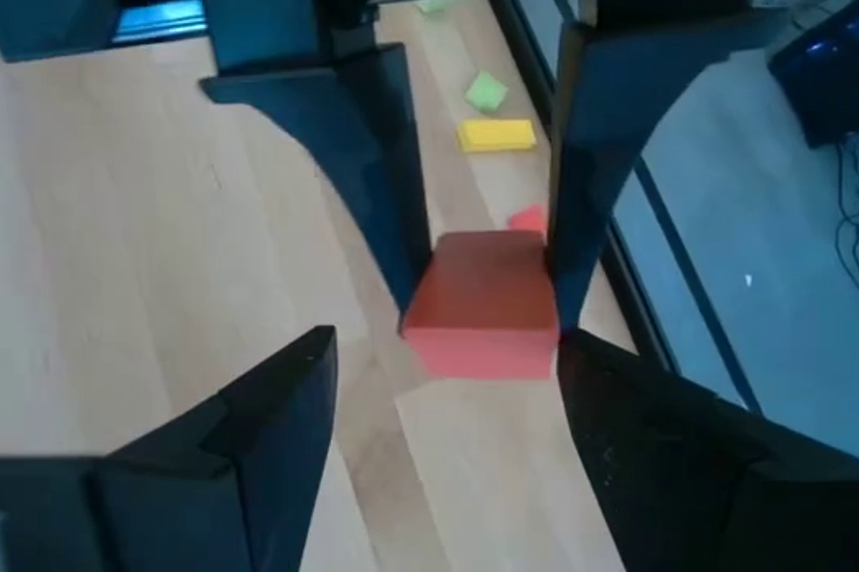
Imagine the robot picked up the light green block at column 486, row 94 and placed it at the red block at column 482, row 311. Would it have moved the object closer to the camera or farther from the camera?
closer
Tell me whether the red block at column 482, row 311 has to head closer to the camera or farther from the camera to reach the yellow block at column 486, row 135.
farther
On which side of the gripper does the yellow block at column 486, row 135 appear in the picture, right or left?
right
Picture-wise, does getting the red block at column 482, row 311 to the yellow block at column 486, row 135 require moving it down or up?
up
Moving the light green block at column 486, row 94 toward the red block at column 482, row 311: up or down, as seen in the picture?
down
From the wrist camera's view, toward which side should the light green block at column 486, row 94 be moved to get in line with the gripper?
left
